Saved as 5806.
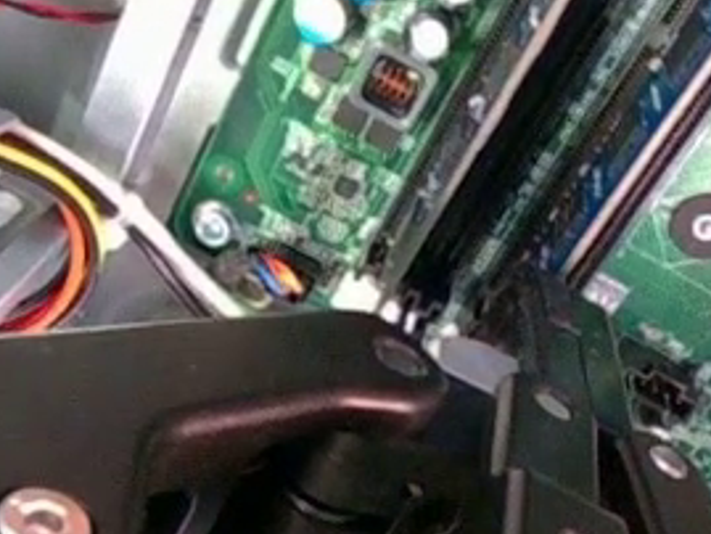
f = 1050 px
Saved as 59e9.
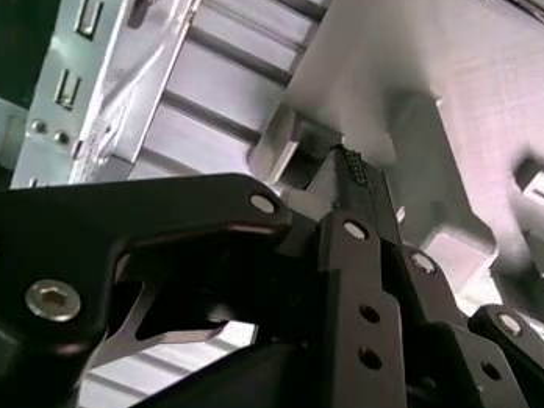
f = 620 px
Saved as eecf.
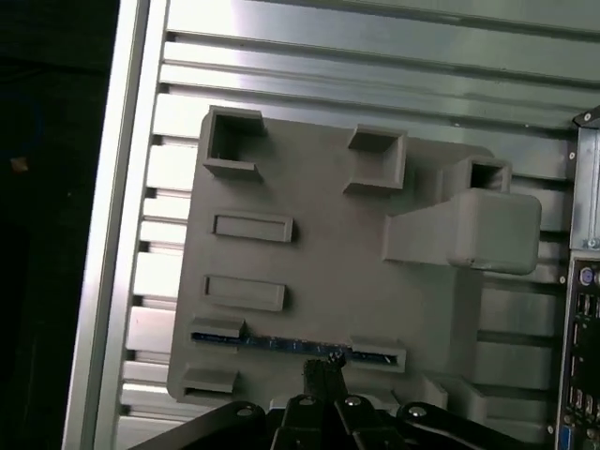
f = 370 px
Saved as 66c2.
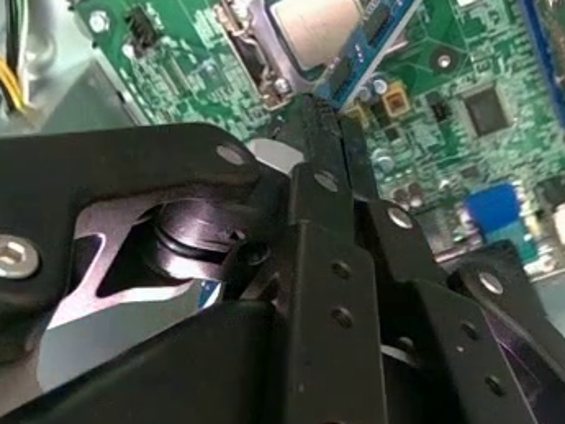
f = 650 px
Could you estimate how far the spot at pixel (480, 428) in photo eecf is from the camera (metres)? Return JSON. {"value_m": 0.101}
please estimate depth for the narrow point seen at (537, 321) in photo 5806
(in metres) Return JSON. {"value_m": 0.150}
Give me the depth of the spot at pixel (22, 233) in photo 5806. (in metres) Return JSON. {"value_m": 0.165}
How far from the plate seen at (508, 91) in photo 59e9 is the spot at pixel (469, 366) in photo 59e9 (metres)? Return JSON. {"value_m": 0.268}
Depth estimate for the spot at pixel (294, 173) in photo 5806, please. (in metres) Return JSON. {"value_m": 0.184}
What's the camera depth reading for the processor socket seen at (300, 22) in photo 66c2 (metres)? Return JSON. {"value_m": 0.250}
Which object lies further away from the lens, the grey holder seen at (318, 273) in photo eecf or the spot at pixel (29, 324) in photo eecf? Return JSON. {"value": "spot at pixel (29, 324) in photo eecf"}
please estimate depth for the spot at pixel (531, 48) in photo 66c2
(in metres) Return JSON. {"value_m": 0.259}
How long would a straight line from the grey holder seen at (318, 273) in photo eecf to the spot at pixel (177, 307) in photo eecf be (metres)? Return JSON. {"value_m": 0.103}
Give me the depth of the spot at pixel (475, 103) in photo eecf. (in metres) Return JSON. {"value_m": 0.281}
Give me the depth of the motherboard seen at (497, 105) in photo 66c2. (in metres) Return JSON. {"value_m": 0.272}
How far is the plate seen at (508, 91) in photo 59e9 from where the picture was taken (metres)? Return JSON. {"value_m": 0.328}
